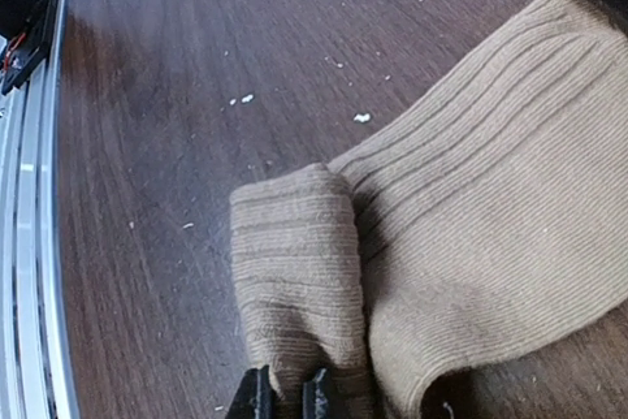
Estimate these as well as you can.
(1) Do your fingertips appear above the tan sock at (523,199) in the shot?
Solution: No.
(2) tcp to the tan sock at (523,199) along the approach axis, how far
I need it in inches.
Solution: The tan sock at (523,199): 0.7 inches.
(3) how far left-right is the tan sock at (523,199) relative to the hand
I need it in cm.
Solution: 5.5 centimeters right, roughly.
